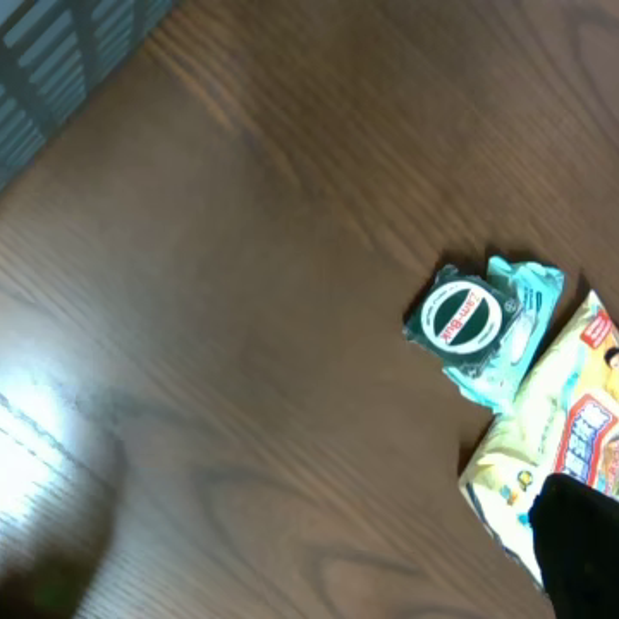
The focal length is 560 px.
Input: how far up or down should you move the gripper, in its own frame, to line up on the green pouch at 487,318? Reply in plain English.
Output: The gripper's vertical error to the green pouch at 487,318, expressed in its own frame, is 110 mm down.
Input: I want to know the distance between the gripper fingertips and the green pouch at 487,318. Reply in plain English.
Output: 349 mm from the fingertips.
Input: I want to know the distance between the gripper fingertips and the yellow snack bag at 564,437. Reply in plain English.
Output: 416 mm from the fingertips.
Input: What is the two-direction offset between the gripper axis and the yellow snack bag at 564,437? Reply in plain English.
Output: Move the gripper 238 mm to the right and 205 mm down.
